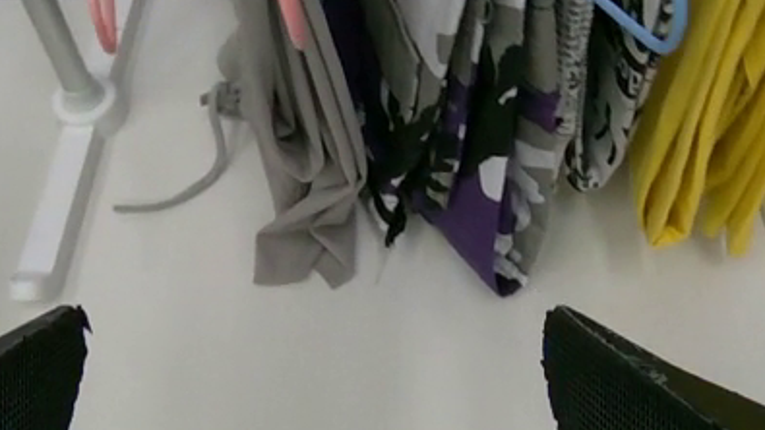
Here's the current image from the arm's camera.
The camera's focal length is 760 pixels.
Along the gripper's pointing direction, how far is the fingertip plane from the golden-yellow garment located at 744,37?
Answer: 20.6 cm
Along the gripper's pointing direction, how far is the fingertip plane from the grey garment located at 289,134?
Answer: 23.8 cm
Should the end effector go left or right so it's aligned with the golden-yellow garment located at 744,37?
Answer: right
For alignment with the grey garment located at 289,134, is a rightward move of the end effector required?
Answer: no
